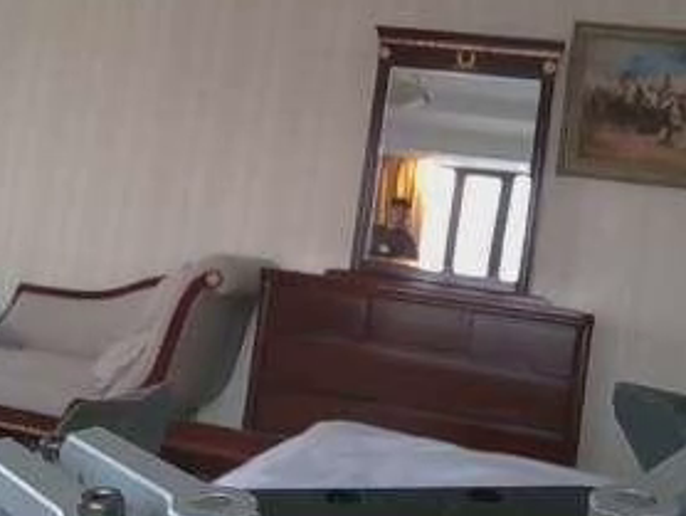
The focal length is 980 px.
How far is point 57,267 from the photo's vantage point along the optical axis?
155.43 inches

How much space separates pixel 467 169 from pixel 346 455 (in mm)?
2176

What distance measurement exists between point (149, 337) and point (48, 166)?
1.13 m

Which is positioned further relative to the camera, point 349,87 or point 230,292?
point 349,87

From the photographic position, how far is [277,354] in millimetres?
3339

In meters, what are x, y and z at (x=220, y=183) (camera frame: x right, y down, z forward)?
(-0.483, -0.297, 3.832)

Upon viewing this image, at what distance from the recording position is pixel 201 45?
3.86 meters

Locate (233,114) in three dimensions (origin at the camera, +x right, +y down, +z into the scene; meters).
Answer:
(-0.437, -0.572, 3.830)

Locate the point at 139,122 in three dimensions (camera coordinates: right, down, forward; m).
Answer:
(-0.824, -0.552, 3.902)

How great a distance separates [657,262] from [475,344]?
2.645 ft

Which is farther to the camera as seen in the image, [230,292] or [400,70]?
[400,70]

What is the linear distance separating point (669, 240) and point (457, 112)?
89.8 centimetres

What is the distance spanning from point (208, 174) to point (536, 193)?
4.190ft

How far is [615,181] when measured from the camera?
354.1cm

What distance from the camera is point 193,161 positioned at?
3855 mm

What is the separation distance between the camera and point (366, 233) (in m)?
3.68

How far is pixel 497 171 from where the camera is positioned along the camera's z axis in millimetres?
3604

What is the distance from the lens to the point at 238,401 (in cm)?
353.2

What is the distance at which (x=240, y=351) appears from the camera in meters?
3.50

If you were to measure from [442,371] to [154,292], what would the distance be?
120.8 centimetres
